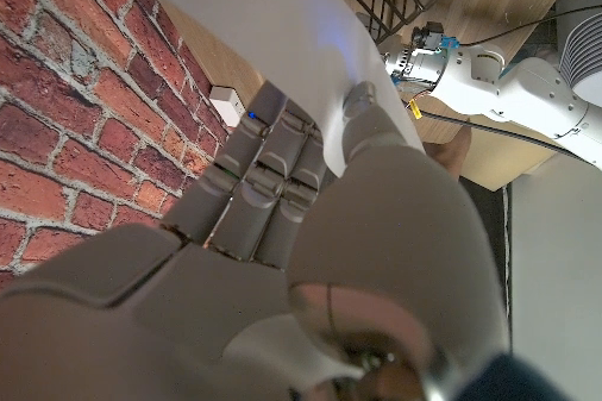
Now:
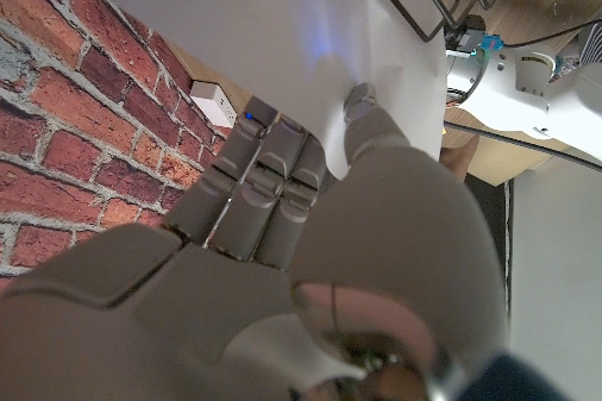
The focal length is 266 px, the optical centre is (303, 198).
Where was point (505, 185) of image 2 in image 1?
[503, 189]
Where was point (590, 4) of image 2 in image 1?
[532, 13]
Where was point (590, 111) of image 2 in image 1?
[531, 94]
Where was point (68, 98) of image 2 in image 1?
[118, 92]
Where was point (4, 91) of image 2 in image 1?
[77, 83]
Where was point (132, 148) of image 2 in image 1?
[162, 139]
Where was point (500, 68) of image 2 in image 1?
[458, 62]
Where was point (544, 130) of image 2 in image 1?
[501, 113]
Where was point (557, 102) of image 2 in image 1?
[506, 89]
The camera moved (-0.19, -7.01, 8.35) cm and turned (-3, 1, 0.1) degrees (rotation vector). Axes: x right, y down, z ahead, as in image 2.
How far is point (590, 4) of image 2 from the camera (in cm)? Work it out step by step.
Match in image 1: (532, 13)
Lens distortion: small, but non-square pixels can throw off triangulation
Estimated depth ≈ 33.7 cm
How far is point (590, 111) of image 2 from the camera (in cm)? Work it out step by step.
Match in image 1: (531, 94)
Lens distortion: small, but non-square pixels can throw off triangulation
Estimated depth ≈ 29.9 cm
